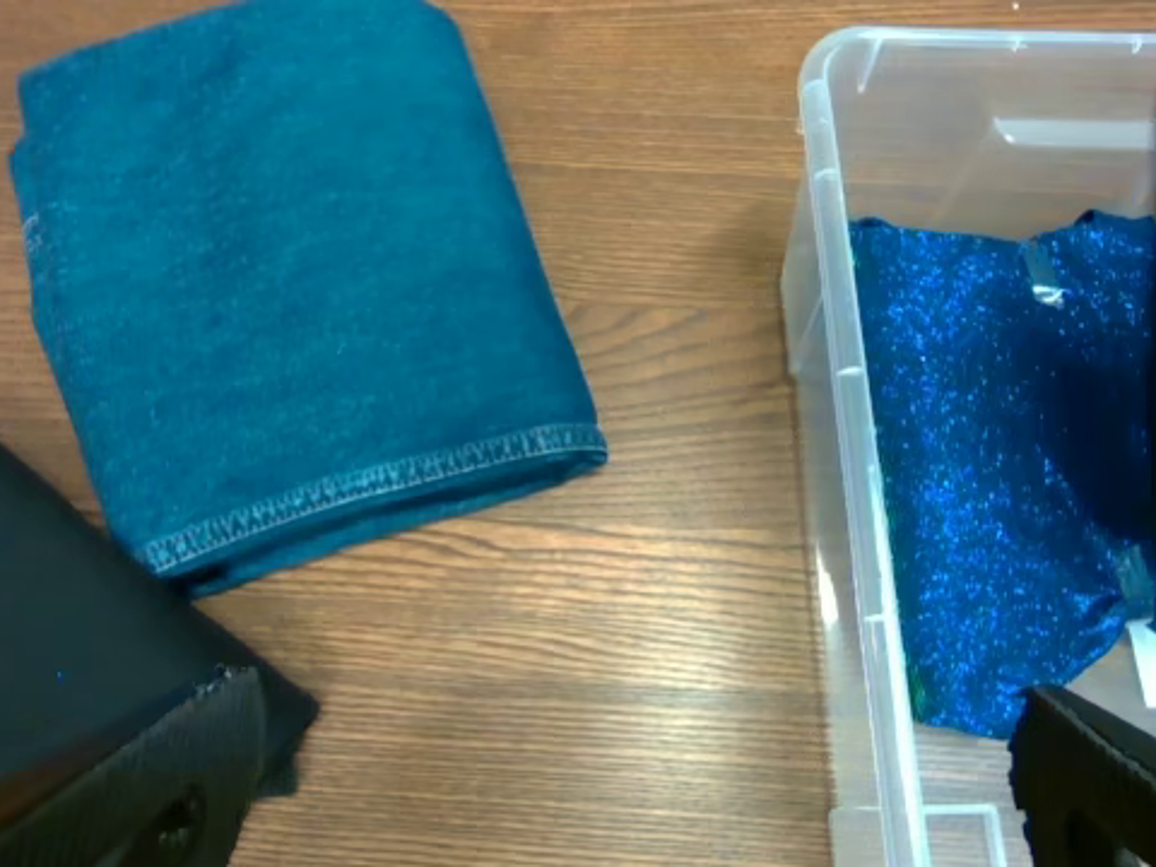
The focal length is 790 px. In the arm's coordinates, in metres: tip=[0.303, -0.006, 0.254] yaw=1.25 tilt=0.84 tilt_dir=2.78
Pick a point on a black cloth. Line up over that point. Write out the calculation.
Black cloth: at (30, 637)
Going straight down, the gripper lands at: (603, 740)
Gap right in the picture ≈ -0.220 m
Gap up in the picture ≈ 0.033 m
Picture right, in the arm's axes = (cos(yaw), sin(yaw)) = (cos(1.25), sin(1.25)) = (0.315, 0.949)
Picture up, in the arm's axes = (-sin(yaw), cos(yaw)) = (-0.949, 0.315)
Move = gap right · picture right + gap up · picture up = -0.220 · (0.315, 0.949) + 0.033 · (-0.949, 0.315) = (-0.101, -0.198) m
Target = tip + move = (0.303, -0.006) + (-0.101, -0.198) = (0.202, -0.204) m
Length of the move = √((-0.101)² + (-0.198)²) = 0.222 m
Lined up before the move (within 0.02 m)? 0.222 ≥ 0.02, so no
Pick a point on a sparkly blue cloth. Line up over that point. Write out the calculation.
Sparkly blue cloth: at (1003, 321)
Going straight down, the gripper lands at: (603, 740)
Gap right in the picture ≈ 0.177 m
Gap up in the picture ≈ 0.177 m
Picture right, in the arm's axes = (cos(yaw), sin(yaw)) = (cos(1.25), sin(1.25)) = (0.315, 0.949)
Picture up, in the arm's axes = (-sin(yaw), cos(yaw)) = (-0.949, 0.315)
Move = gap right · picture right + gap up · picture up = 0.177 · (0.315, 0.949) + 0.177 · (-0.949, 0.315) = (-0.112, 0.224) m
Target = tip + move = (0.303, -0.006) + (-0.112, 0.224) = (0.191, 0.218) m
Length of the move = √((-0.112)² + 0.224²) = 0.250 m
Lined up before the move (within 0.02 m)? 0.250 ≥ 0.02, so no
